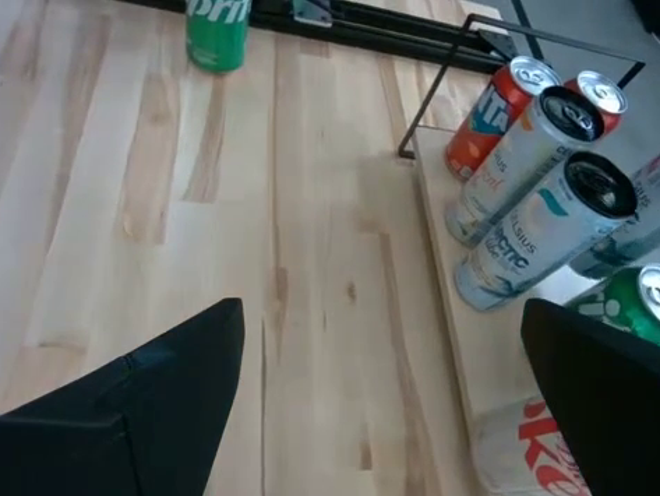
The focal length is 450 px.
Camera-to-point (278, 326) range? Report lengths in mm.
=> 397 millimeters
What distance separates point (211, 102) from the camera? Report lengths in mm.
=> 505 millimeters
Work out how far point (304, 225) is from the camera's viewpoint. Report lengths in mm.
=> 454 millimeters
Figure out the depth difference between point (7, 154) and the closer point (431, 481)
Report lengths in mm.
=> 54 millimeters
